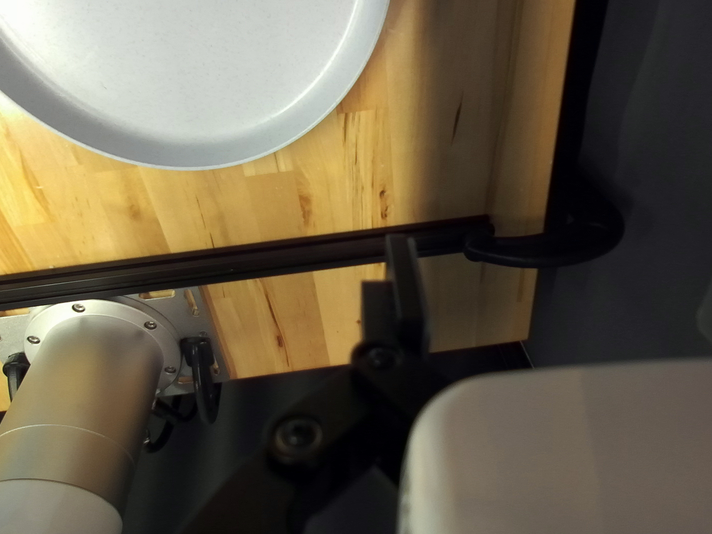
I need to know if point (663, 124) is closer than 80 centimetres to the camera.
yes
how far away is point (635, 395) from the camera in this shot
Roughly is fine.
7 centimetres
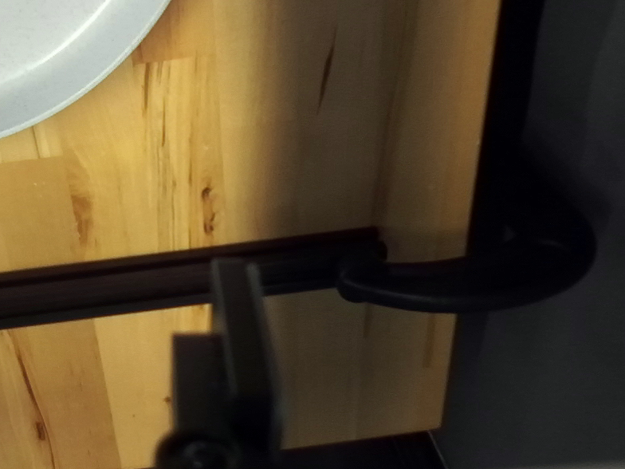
I need to know if point (244, 353) is closer than 18 centimetres to the camera.
yes
how far away is point (493, 34) from the camera in this shot
Roughly is fine.
39 centimetres
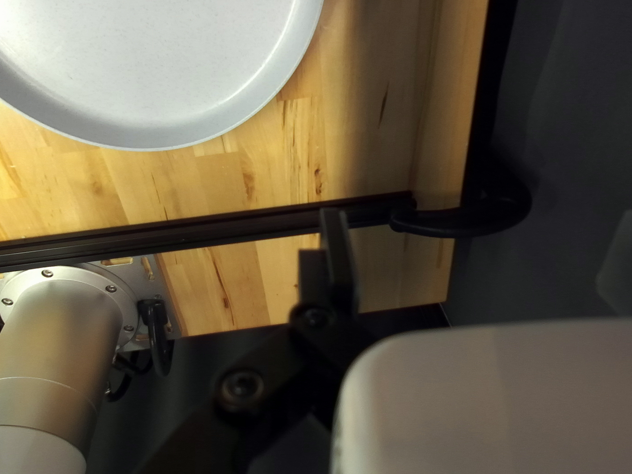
I need to know if point (39, 435) is closer than 10 centimetres to the camera.
no
how far away is point (137, 186) from the camera in this shot
Roughly is fine.
38 centimetres
